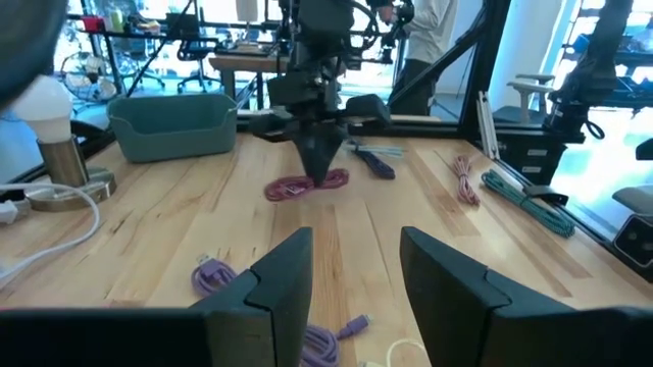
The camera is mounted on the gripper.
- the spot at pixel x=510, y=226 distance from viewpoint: 0.431 m.
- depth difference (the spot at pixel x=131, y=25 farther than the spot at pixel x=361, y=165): 3.000 m.
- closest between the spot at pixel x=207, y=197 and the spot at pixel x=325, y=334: The spot at pixel x=325, y=334.
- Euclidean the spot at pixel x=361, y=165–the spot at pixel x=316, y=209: 0.171 m.
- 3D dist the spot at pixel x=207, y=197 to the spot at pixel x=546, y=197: 0.500 m.
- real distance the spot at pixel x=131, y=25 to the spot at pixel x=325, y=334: 4.390 m.
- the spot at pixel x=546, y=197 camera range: 0.497 m.
